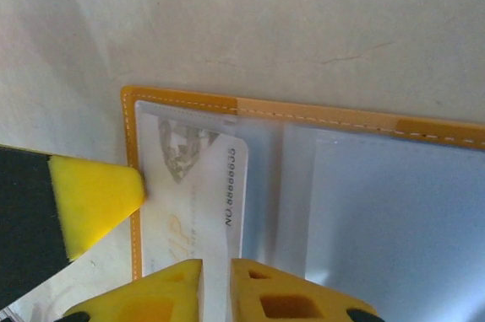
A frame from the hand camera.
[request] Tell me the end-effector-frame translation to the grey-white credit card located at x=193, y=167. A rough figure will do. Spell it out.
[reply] left one centimetre, then up one centimetre, then forward four centimetres
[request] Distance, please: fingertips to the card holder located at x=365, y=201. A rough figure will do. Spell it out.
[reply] four centimetres
